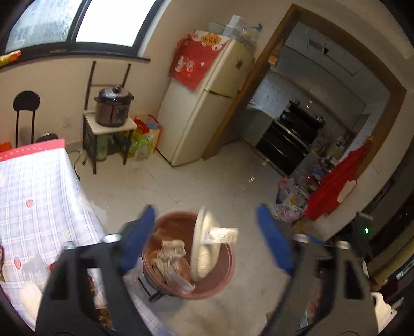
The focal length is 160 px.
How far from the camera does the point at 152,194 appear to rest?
1305mm

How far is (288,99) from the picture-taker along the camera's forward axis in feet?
9.33

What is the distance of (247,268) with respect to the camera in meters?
1.12

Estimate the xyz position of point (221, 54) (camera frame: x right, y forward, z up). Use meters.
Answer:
(0.109, 1.042, 0.884)

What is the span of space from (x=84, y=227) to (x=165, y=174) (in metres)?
1.34

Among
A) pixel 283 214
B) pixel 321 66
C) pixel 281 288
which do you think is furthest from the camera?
pixel 321 66

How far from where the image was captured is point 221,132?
1831 millimetres

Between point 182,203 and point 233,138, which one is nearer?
point 182,203

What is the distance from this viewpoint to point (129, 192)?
3.921 ft

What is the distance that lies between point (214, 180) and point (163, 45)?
1.56 meters

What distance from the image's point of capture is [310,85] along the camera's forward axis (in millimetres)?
2321

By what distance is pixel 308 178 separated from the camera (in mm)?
2145

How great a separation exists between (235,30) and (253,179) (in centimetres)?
193.6

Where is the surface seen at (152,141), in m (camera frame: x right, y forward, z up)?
(-0.537, 1.479, 0.240)

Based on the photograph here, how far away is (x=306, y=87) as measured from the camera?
2.40 m

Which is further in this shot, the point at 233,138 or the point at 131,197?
the point at 233,138

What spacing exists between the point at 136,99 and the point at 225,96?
87.9 cm
